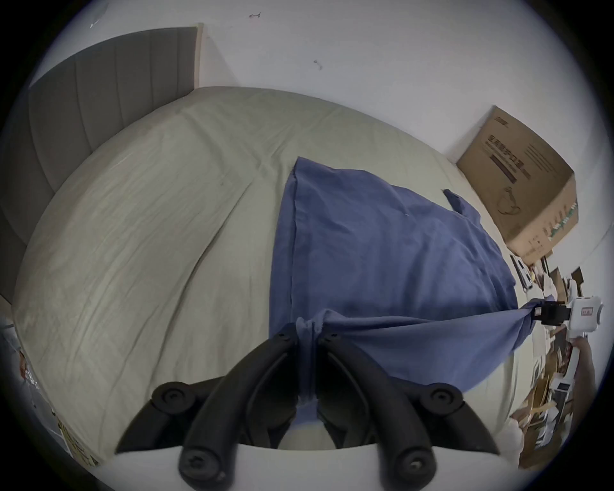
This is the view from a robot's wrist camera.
### For point (317,114) and point (304,124), how much farther from the camera is the first?
Around 79 mm, I think.

### For point (278,272) and point (358,370), how much farther from the camera is the first?
Around 113 mm, I think.

### For point (182,184) and point (177,310), how much farther from the camera is the first?
Around 76 mm, I think.

### how far away is point (278,272) from point (258,275)
They're about 19 mm apart.

### How much distance separates the camera from point (258,275)?
It's about 169 mm away.

### Roughly how far is point (182,184) from point (304,124) in the actual scene?
About 342 mm.

